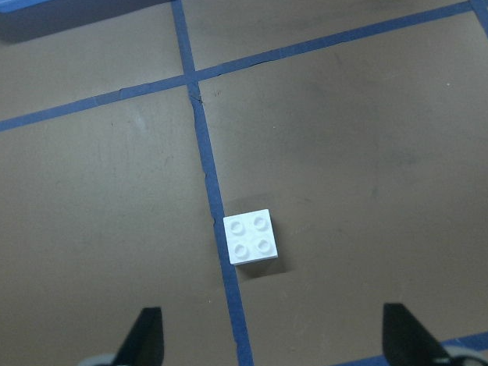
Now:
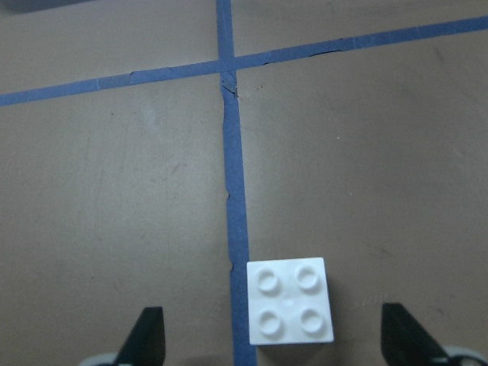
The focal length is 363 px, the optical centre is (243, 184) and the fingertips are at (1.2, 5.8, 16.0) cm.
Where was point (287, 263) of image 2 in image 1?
[247, 215]
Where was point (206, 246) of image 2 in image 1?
[195, 210]
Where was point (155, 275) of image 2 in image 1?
[165, 233]
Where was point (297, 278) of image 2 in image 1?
[254, 223]
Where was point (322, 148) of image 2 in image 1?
[264, 136]
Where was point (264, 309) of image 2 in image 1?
[236, 243]
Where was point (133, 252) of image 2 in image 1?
[148, 221]
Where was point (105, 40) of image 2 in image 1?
[92, 63]
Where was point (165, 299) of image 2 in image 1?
[174, 247]
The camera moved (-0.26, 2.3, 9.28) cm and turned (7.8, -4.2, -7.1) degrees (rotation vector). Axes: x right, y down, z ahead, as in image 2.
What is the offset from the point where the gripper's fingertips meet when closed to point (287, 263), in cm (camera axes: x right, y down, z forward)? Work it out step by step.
Same point in image 1: (247, 215)
Lens distortion: small
With the camera's turn undone = (247, 215) rotated by (-7.8, 4.2, 7.1) degrees = (267, 268)
Parallax in x = 267 - 287 = -20 px
Pixels from centre = 267 - 243 = 24 px
Depth = (focal length * move right - pixels from centre * move ahead) / parallax = (363 * (-0.26) - 24 * 9.28) / (-20) = (-94.38 - 222.72) / (-20) = -317.1 / (-20) = 15.9 cm
Right of the camera = (x - centre x) * depth / focal length = (287 - 243) * 15.9 / 363 = 1.9 cm
Down from the camera = (y - centre y) * depth / focal length = (263 - 184) * 15.9 / 363 = 3.5 cm
Offset = (right, down, depth) - fingertips = (1.9, 3.5, 15.9) - (1.2, 5.8, 16.0) = (0.7, -2.3, -0.1) cm
Is that point where the fingertips would close? no
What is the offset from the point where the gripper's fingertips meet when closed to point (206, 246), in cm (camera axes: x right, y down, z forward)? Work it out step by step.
Same point in image 1: (195, 210)
Lens distortion: small
With the camera's turn undone = (195, 210) rotated by (-7.8, 4.2, 7.1) degrees = (215, 255)
Parallax in x = 215 - 206 = 9 px, too small to triangulate
Depth by eye: about 17.9 cm
Right of the camera = (x - centre x) * depth / focal length = (206 - 243) * 17.9 / 363 = -1.8 cm
Down from the camera = (y - centre y) * depth / focal length = (246 - 184) * 17.9 / 363 = 3.1 cm
Offset = (right, down, depth) - fingertips = (-1.8, 3.1, 17.9) - (1.2, 5.8, 16.0) = (-3.0, -2.7, 1.9) cm
Is that point where the fingertips would close? no
